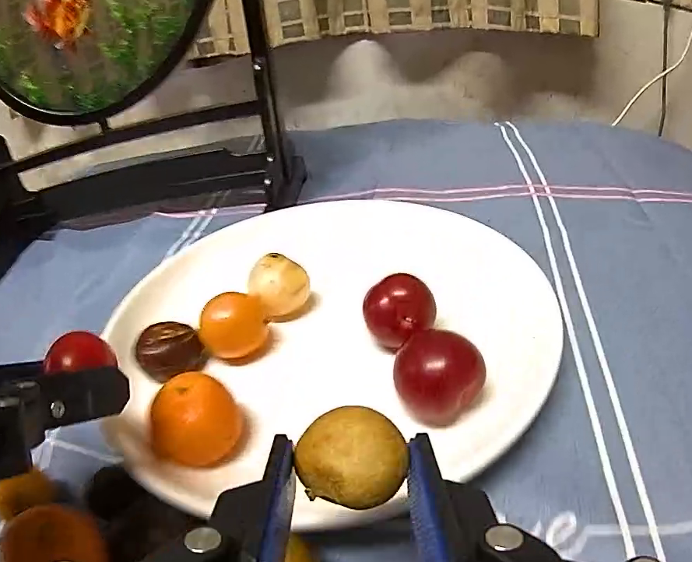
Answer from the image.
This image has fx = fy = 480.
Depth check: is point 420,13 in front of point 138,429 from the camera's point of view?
no
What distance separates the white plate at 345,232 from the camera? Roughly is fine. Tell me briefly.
The white plate at 345,232 sits about 13 inches away.
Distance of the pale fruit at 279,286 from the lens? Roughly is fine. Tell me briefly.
Around 11 inches.
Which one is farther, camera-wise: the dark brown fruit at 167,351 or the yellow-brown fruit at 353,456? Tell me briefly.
The dark brown fruit is the farther one.
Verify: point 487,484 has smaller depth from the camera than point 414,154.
yes
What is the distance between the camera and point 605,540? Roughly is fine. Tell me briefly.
Looks like 6 inches.
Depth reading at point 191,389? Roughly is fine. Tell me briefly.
It's 8 inches away.
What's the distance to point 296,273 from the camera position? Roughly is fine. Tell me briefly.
Maybe 11 inches.
